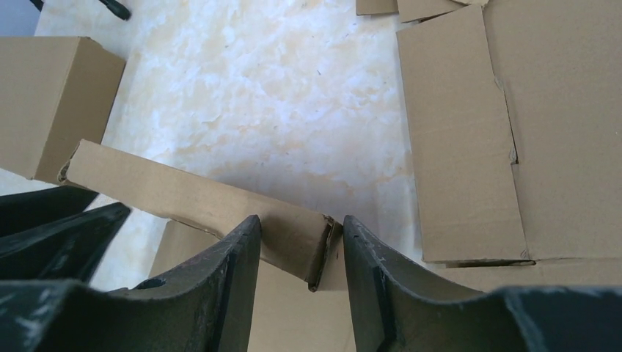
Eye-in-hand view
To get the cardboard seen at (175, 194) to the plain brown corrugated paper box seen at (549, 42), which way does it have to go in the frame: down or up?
up
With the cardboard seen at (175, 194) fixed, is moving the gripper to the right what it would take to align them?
no
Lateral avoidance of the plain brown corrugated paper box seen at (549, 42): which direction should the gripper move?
left
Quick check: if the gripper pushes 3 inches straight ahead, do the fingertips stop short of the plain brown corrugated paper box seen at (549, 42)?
yes
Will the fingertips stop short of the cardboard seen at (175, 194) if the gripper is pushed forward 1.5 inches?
no
